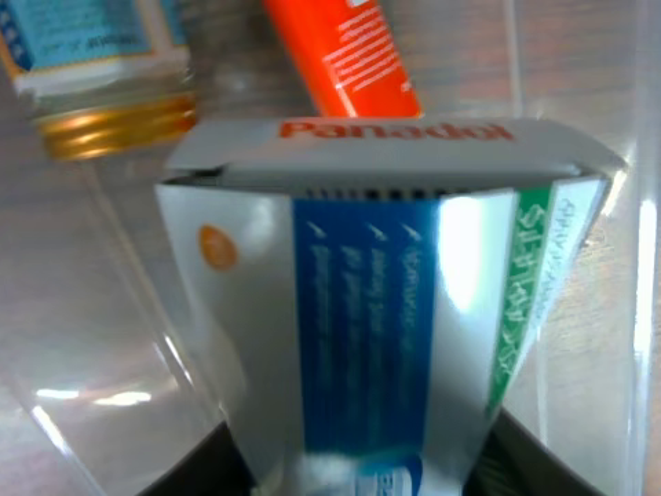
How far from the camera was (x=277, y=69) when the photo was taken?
14.8 centimetres

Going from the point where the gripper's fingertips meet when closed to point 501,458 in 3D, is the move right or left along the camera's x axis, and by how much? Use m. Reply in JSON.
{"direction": "right", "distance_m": 0.016}

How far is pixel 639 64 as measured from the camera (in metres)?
0.16

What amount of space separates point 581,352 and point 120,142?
214 mm

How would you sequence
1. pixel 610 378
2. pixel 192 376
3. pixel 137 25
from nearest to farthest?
1. pixel 137 25
2. pixel 192 376
3. pixel 610 378

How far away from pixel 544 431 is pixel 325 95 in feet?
0.68

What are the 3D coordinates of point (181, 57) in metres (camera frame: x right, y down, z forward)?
(-0.038, -0.049, 0.119)

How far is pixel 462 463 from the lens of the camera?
0.208ft

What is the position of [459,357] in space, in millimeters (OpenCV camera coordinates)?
(17, 14, 57)

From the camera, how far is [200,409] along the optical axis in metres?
0.20

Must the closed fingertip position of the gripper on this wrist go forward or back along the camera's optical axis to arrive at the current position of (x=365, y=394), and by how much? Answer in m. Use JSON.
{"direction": "back", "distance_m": 0.037}

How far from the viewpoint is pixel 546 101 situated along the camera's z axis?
0.527 ft

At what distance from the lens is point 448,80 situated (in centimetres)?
15.5

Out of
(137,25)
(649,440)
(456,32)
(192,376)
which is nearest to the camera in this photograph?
(137,25)

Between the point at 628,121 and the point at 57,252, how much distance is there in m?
0.22

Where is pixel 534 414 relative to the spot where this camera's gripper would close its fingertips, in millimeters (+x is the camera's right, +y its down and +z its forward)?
(97, 52, 126)

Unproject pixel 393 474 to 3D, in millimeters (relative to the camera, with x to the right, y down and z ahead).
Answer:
(9, 32, 63)

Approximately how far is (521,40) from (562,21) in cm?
1.6

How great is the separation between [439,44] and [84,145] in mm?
113

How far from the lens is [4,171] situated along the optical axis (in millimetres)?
152

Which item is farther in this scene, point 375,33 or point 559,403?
point 559,403

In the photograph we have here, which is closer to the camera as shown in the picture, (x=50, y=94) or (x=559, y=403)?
(x=50, y=94)

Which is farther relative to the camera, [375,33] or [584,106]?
[584,106]

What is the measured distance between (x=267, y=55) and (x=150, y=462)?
0.578 feet

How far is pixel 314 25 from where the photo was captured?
11.6cm

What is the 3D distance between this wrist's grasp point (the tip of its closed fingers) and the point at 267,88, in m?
0.11

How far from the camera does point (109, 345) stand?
0.588 feet
